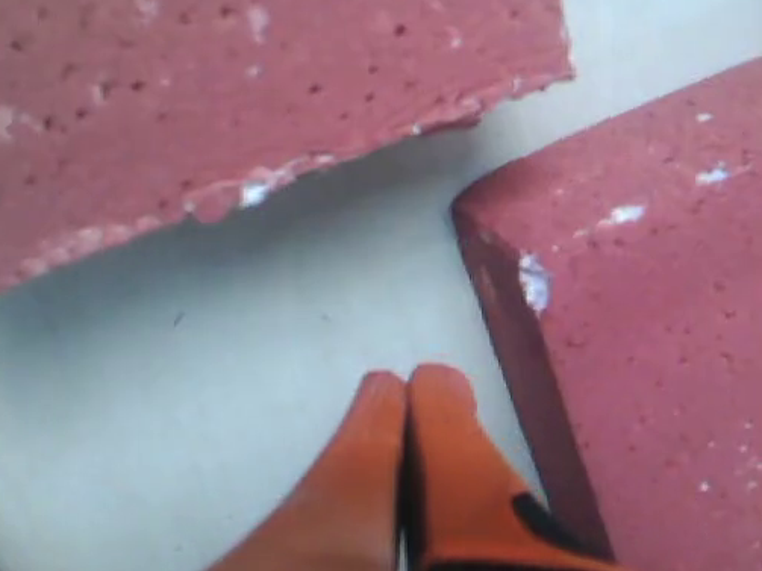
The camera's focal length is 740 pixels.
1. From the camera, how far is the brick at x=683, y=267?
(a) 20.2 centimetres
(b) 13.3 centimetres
(b) 13.3 centimetres
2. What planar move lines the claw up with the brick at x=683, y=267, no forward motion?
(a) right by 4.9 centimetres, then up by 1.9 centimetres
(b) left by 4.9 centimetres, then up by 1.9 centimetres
(a) right by 4.9 centimetres, then up by 1.9 centimetres
